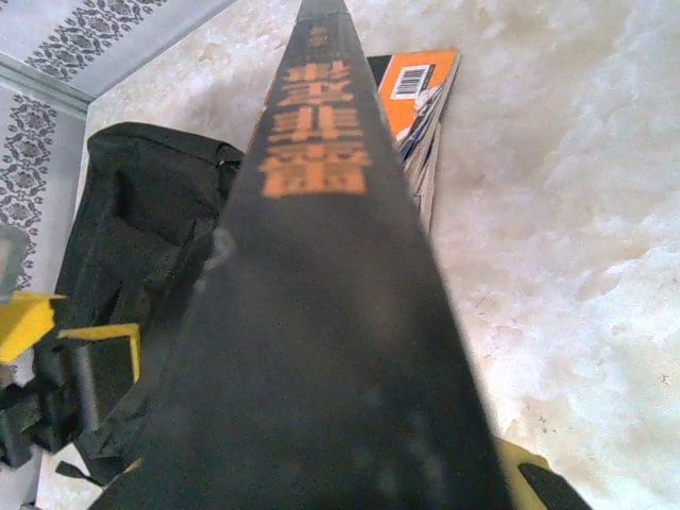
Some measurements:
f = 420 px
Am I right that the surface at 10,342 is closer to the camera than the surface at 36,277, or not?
Yes.
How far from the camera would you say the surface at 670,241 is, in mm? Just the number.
253
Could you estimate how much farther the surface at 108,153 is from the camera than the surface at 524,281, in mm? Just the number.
135
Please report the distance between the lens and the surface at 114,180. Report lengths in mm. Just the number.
438
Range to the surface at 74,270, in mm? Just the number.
470
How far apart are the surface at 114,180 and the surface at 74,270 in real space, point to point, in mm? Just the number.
119
